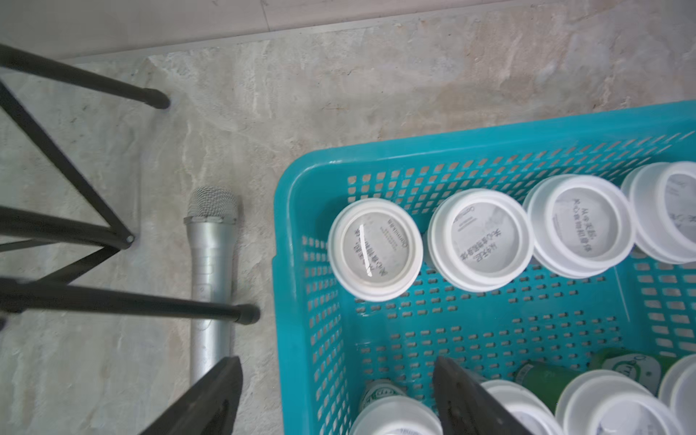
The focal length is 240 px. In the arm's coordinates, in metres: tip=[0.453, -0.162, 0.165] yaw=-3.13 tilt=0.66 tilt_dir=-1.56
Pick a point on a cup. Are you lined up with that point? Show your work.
Cup: at (395, 418)
Going straight down, the gripper lands at: (340, 312)
Gap right in the image ≈ 0.037 m
Gap up in the image ≈ -0.055 m
Image right, in the arm's axes = (cos(yaw), sin(yaw)) = (cos(-3.13), sin(-3.13)) = (-1.000, -0.012)
Image up, in the arm's axes = (-sin(yaw), cos(yaw)) = (0.012, -1.000)
Move = gap right × image right + gap up × image up = 0.037 × (-1.000, -0.012) + (-0.055) × (0.012, -1.000) = (-0.038, 0.055) m
Target = tip + move = (0.453, -0.162) + (-0.038, 0.055) = (0.415, -0.107) m
Distance to move = √((-0.038)² + 0.055²) = 0.067 m
Lined up (within 0.02 m)? 0.067 ≥ 0.02, so no
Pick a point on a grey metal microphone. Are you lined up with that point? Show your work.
Grey metal microphone: at (210, 264)
Going straight down, the gripper lands at: (340, 312)
Gap right in the image ≈ -0.117 m
Gap up in the image ≈ 0.042 m
Image right, in the arm's axes = (cos(yaw), sin(yaw)) = (cos(-3.13), sin(-3.13)) = (-1.000, -0.012)
Image up, in the arm's axes = (-sin(yaw), cos(yaw)) = (0.012, -1.000)
Move = gap right × image right + gap up × image up = -0.117 × (-1.000, -0.012) + 0.042 × (0.012, -1.000) = (0.118, -0.041) m
Target = tip + move = (0.453, -0.162) + (0.118, -0.041) = (0.571, -0.203) m
Distance to move = √(0.118² + (-0.041)²) = 0.125 m
Lined up (within 0.02 m)? 0.125 ≥ 0.02, so no
